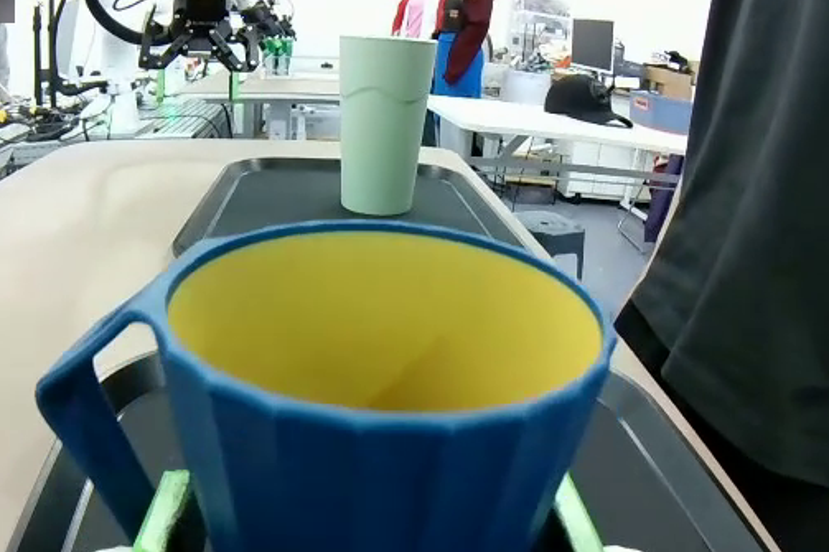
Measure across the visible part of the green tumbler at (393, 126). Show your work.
Actual span ≈ 7.1 cm
Endpoints: (341, 126), (422, 126)
Span in the image = 422 - 341 = 81 px
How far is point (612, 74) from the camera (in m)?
3.374
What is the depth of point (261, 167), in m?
0.661
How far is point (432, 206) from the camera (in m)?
0.568
